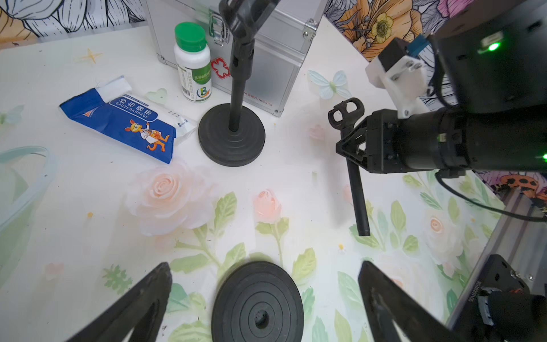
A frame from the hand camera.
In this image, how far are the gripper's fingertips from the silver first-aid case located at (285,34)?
26.8 centimeters
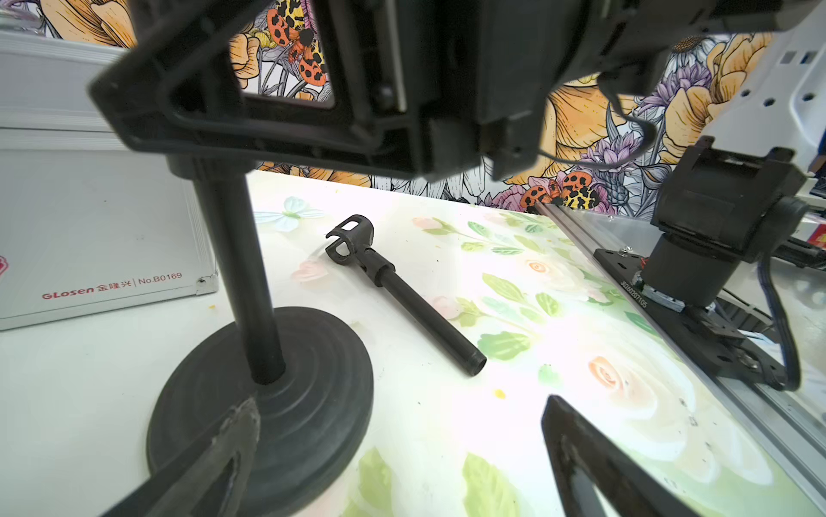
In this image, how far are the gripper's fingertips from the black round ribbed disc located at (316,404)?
7.8 centimeters
